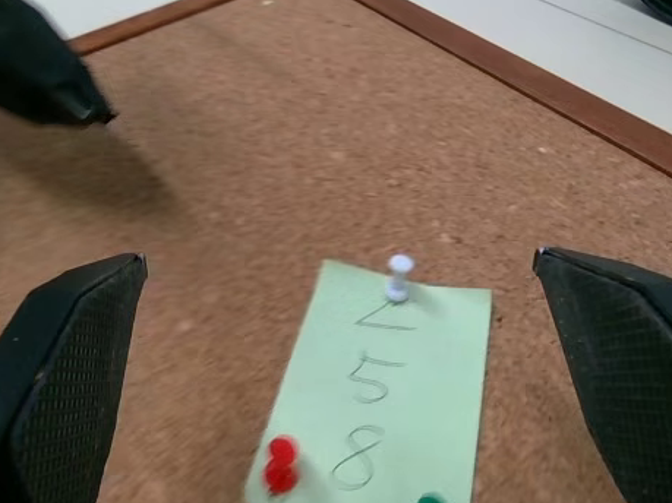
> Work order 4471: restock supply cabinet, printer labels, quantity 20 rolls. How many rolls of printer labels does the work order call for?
The work order calls for 20 rolls of printer labels.
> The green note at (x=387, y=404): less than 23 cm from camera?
Yep.
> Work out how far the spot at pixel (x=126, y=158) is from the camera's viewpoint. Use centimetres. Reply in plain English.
The depth is 21.7 cm.
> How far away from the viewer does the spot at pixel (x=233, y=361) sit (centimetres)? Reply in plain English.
Around 15.9 cm.
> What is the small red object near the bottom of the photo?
It is a red push pin.
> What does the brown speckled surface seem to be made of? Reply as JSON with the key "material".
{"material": "cork"}
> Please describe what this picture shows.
A pale green note with handwritten numbers is pinned to a brown cork board with a wooden frame, with dark gripper fingers visible at the left and right edges.
